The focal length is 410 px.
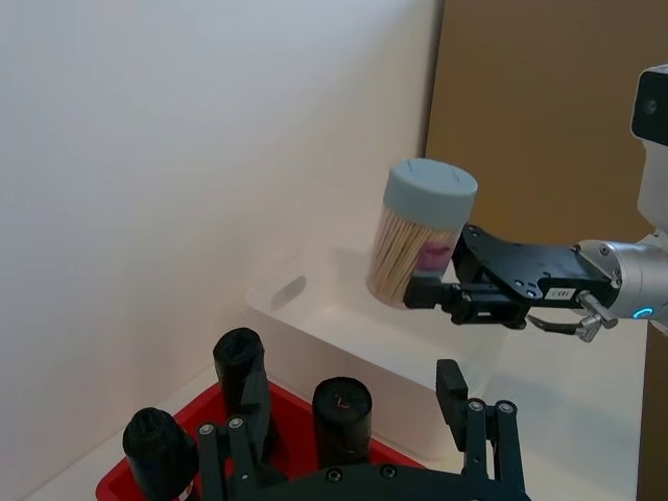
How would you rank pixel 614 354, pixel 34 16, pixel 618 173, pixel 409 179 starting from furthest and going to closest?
1. pixel 618 173
2. pixel 614 354
3. pixel 34 16
4. pixel 409 179

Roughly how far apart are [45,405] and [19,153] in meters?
0.24

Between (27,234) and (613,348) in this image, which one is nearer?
(27,234)

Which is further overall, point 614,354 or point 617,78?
point 617,78

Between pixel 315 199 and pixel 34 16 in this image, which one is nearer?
pixel 34 16

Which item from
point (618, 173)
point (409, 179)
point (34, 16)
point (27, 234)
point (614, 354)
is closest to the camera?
point (409, 179)

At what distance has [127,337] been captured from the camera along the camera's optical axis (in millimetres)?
449

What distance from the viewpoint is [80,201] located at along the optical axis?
36.7 centimetres

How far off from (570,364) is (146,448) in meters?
0.57

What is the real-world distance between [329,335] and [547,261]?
0.40 metres

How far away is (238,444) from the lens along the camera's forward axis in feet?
0.50

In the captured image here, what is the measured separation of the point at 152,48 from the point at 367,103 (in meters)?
0.40

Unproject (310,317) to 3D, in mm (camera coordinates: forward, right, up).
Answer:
(651, -40, -116)

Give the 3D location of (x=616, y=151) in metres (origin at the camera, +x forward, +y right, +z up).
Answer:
(0.707, 0.486, 0.161)

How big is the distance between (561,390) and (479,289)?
0.42 metres

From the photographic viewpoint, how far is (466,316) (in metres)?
0.23

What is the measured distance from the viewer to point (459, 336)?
579 millimetres

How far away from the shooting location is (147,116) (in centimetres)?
39.5

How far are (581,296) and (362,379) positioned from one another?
239 millimetres

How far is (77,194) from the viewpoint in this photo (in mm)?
363

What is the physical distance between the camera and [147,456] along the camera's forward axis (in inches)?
11.25

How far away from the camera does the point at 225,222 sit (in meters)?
0.52

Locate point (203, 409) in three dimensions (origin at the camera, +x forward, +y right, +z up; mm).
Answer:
(425, -138, -171)
